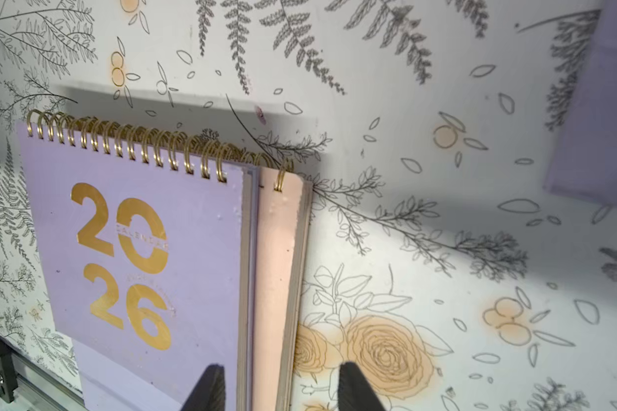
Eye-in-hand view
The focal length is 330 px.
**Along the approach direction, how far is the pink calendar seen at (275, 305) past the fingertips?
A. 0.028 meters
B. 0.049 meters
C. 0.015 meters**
B

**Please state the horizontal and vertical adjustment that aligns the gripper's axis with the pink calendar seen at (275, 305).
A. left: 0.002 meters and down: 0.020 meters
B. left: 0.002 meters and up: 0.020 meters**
A

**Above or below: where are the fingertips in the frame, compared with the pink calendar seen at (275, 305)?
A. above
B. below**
B

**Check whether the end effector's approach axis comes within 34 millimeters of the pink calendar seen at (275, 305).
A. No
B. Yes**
B

